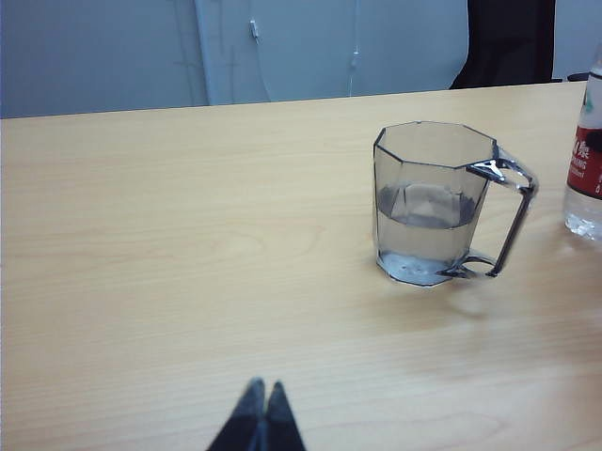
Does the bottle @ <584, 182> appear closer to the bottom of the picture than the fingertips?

No.

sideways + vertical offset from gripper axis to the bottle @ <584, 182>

Right 23.2 centimeters, then down 6.0 centimeters.

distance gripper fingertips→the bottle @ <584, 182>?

About 35.6 centimeters.

